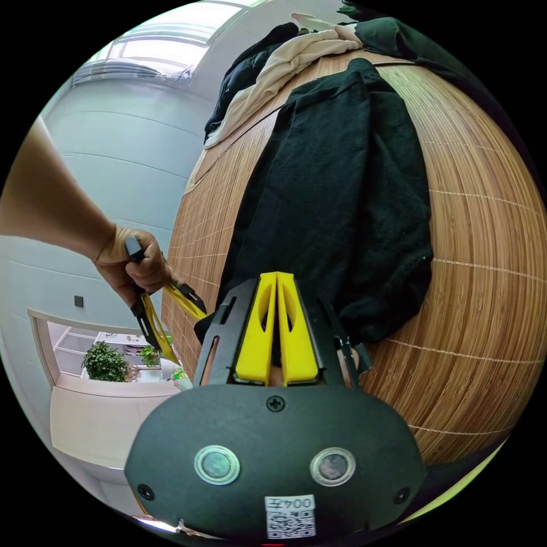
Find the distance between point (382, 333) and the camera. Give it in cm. 11.2 cm.
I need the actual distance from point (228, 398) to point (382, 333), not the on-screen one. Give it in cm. 12.5 cm.
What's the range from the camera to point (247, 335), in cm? 7.6 cm.
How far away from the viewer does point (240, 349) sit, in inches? 2.7 in.
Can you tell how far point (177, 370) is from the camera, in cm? 239.7 cm.
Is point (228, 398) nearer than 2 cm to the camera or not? No.
